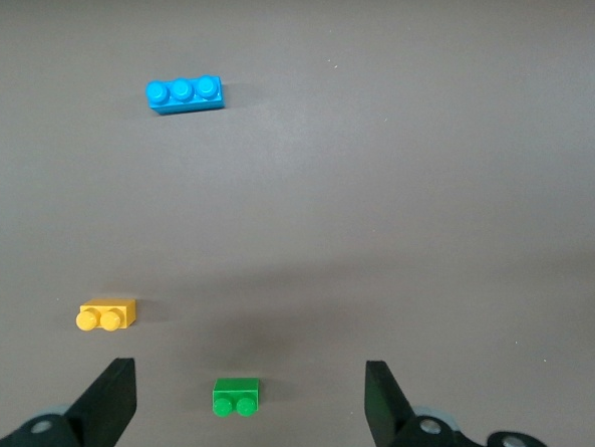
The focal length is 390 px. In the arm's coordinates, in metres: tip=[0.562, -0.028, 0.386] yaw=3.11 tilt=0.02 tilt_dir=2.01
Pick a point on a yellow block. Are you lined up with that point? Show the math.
Yellow block: pixel (108, 315)
Spot straight below the gripper: (267, 236)
Offset right in the image ~ -0.209 m
Offset up in the image ~ -0.094 m
Image right, in the arm's axes = (cos(yaw), sin(yaw)) = (cos(3.11), sin(3.11)) = (-1.000, 0.032)
Image up, in the arm's axes = (-sin(yaw), cos(yaw)) = (-0.032, -1.000)
Move = offset right * image right + offset up * image up = -0.209 * (-1.000, 0.032) + (-0.094) * (-0.032, -1.000) = (0.212, 0.087) m
Goal = tip + move = (0.562, -0.028) + (0.212, 0.087) = (0.774, 0.059) m
Distance to move = sqrt(0.212**2 + 0.087**2) = 0.229 m
Lined up (within 0.02 m)? 0.229 >= 0.02, so no
